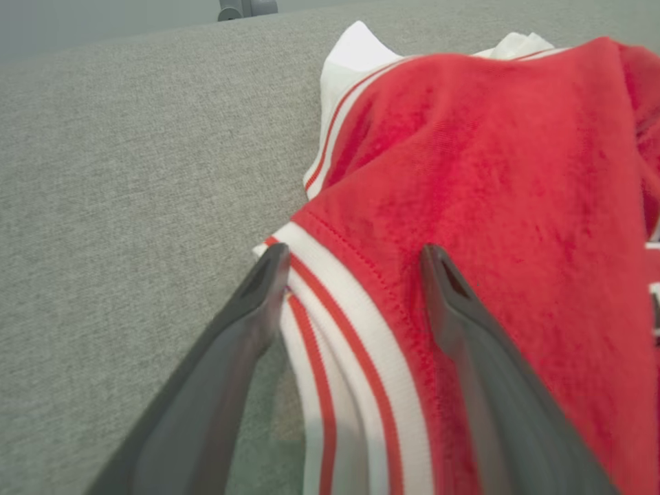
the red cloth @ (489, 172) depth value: 104 mm
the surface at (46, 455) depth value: 96 mm
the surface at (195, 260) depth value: 127 mm
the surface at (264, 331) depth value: 83 mm
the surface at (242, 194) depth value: 144 mm
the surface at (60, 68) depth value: 190 mm
